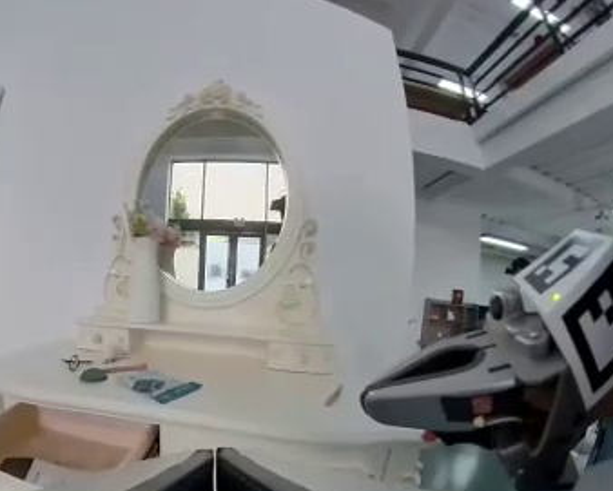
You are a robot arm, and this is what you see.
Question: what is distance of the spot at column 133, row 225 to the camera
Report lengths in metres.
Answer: 0.653 m.

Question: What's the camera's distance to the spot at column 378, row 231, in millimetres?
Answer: 916 mm.

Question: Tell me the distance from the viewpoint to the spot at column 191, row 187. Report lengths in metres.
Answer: 0.837 m.

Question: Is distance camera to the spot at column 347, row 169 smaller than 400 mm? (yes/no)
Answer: No.

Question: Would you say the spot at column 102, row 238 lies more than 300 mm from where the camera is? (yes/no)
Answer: Yes.

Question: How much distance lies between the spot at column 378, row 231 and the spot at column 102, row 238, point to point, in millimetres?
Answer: 883 mm.

